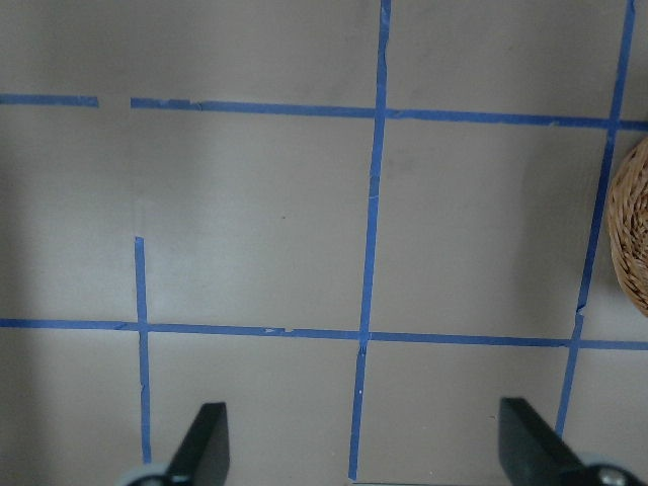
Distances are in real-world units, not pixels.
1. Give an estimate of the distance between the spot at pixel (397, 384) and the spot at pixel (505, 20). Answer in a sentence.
The spot at pixel (397, 384) and the spot at pixel (505, 20) are 15.7 in apart.
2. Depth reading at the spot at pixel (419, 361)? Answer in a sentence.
By my estimate, the spot at pixel (419, 361) is 21.1 in from the camera.
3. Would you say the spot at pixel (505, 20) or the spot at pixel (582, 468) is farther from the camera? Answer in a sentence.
Seen from the camera, of the spot at pixel (505, 20) and the spot at pixel (582, 468) the further one is the spot at pixel (505, 20).
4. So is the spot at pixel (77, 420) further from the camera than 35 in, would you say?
no
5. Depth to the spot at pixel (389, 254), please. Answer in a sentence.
In this image, the depth of the spot at pixel (389, 254) is roughly 19.9 in.
